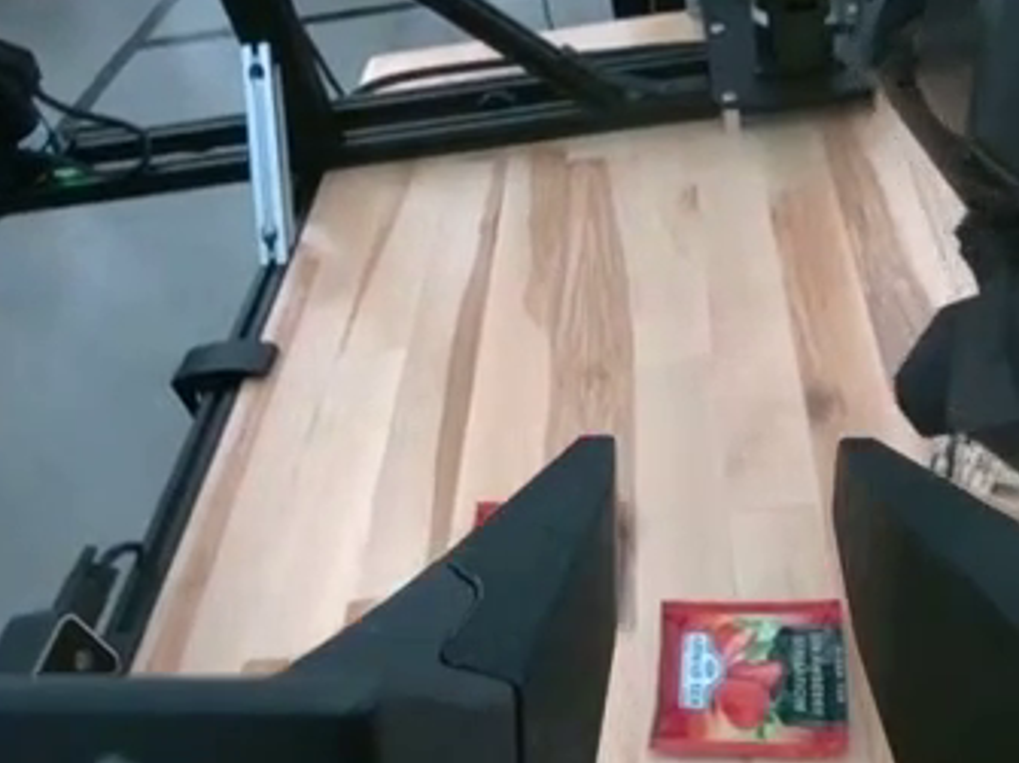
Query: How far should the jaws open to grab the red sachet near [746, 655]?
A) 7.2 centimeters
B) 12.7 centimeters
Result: A
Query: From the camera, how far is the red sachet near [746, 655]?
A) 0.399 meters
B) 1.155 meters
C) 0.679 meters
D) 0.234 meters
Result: A
